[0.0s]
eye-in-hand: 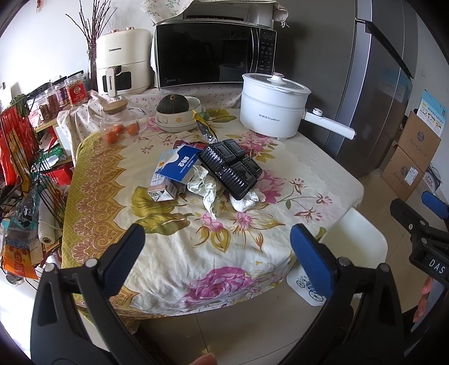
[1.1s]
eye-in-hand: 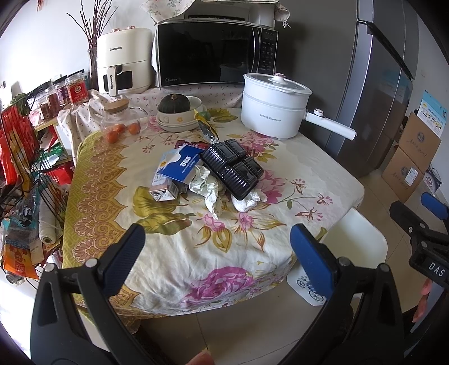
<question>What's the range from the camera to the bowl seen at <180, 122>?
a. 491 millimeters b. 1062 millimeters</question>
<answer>a</answer>
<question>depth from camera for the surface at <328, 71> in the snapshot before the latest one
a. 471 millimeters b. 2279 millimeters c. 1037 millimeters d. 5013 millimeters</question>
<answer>a</answer>
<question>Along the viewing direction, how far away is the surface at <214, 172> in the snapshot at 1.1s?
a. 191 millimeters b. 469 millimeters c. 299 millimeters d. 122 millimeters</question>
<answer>c</answer>
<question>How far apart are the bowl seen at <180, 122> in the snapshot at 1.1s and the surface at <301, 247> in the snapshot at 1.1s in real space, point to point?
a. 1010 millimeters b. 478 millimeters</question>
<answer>b</answer>
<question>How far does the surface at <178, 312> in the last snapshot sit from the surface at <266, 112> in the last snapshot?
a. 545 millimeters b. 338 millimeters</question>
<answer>a</answer>
